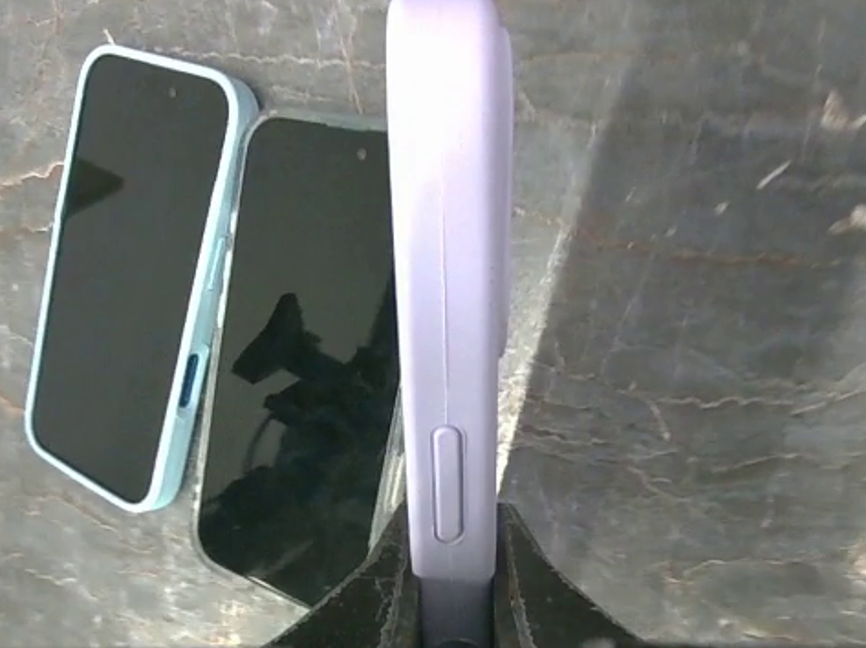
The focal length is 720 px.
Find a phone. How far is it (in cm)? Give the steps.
Pixel: (158, 123)
Opposite edges: (89, 488), (175, 61)
Span in the image = sqrt((175 - 89)^2 + (488 - 61)^2) = 436 px
Actual span: about 15.0 cm
Distance from the camera = focal length * actual span / span in the image = 720 * 15.0 / 436 = 24.8 cm
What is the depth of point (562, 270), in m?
0.189
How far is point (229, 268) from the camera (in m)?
0.224
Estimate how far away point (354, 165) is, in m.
0.201
